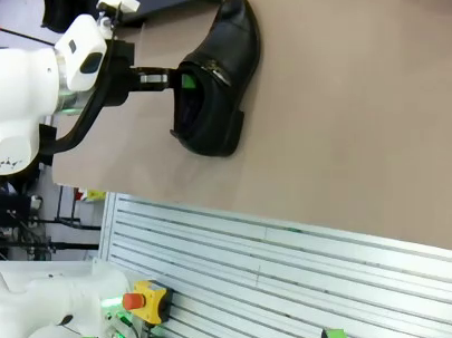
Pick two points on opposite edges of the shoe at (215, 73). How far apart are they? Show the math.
True size ~ 10.4 cm
Edges: (181, 64), (249, 82)
Apparent size = sqrt((249 - 181)**2 + (82 - 64)**2) = 70 px
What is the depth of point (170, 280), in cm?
90.2
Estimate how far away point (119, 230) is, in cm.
102.8
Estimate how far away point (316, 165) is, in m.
0.53
